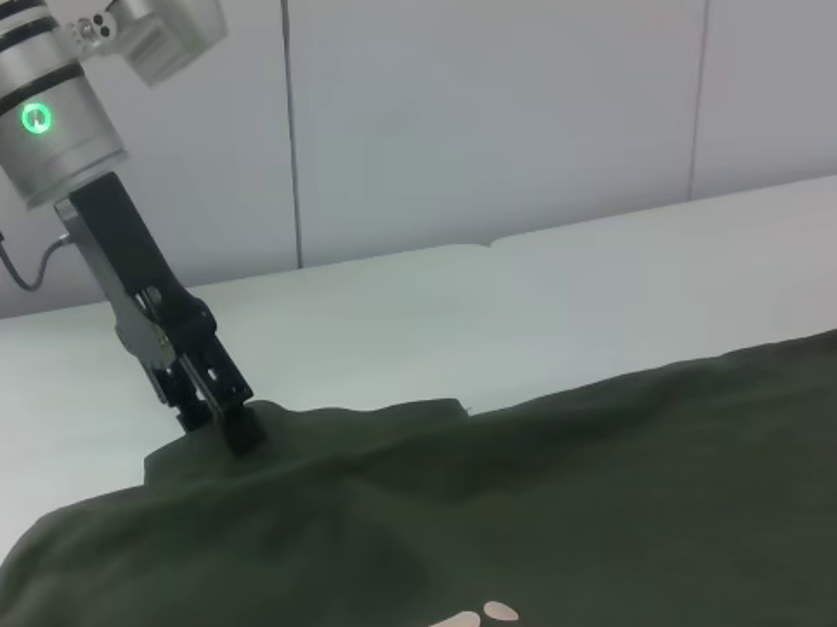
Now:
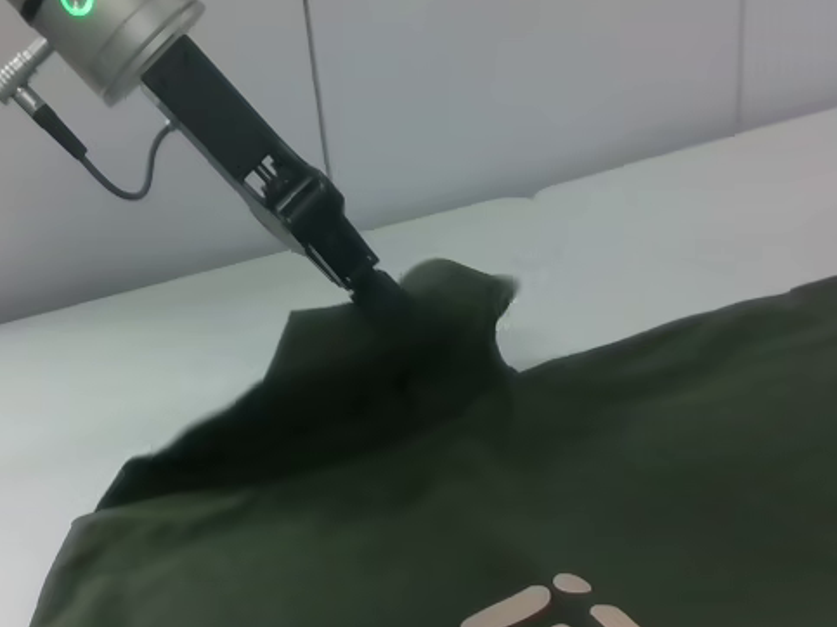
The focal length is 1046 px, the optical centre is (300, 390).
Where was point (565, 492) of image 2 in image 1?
[501, 527]
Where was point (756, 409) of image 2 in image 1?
[682, 463]
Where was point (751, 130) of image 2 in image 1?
[698, 201]
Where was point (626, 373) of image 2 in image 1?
[565, 420]
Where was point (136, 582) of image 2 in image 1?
[84, 585]
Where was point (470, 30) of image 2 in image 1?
[441, 83]
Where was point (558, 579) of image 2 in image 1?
[489, 606]
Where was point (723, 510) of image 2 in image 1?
[645, 554]
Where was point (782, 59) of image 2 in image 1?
[731, 137]
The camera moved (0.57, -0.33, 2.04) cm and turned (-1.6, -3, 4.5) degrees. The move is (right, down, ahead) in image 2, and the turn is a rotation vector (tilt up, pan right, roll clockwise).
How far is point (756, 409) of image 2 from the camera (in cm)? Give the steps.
Match in image 1: (682, 463)
Lens distortion: small
With the camera's turn undone = (682, 463) rotated by (1.6, 3, -4.5) degrees = (748, 402)
Parallax in x = 748 - 756 = -8 px, too small to triangulate
Depth ~ 49.9 cm
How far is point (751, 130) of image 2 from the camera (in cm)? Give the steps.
Match in image 1: (698, 201)
Lens distortion: small
With the camera's turn undone = (698, 201) rotated by (1.6, 3, -4.5) degrees = (747, 133)
Parallax in x = 747 - 751 = -4 px, too small to triangulate
Depth ~ 91.5 cm
